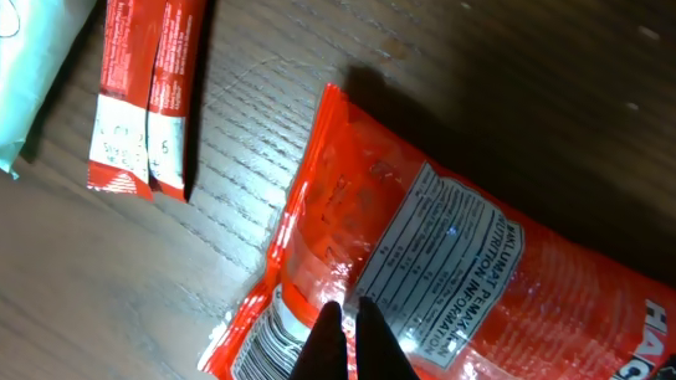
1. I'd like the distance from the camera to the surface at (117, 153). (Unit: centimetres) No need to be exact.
13 centimetres.
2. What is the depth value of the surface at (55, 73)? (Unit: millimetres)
119 millimetres.
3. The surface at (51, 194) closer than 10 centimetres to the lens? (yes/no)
No.
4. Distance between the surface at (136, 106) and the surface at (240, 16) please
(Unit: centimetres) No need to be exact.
4 centimetres.
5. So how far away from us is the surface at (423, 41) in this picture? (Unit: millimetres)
108 millimetres.
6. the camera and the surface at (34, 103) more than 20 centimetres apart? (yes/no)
No.
